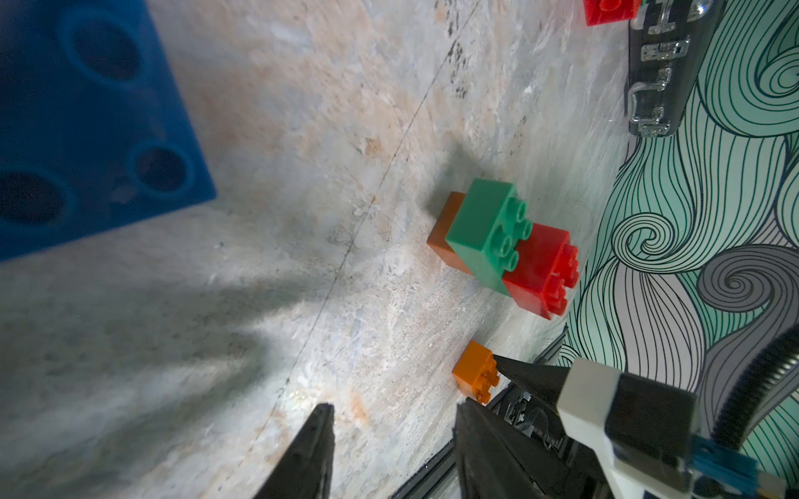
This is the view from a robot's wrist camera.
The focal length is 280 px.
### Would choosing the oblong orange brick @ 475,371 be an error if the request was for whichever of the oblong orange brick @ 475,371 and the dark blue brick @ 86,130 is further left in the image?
Yes

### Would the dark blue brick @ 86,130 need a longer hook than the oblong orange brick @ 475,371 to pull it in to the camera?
No

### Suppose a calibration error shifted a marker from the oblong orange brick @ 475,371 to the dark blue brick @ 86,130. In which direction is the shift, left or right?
Left

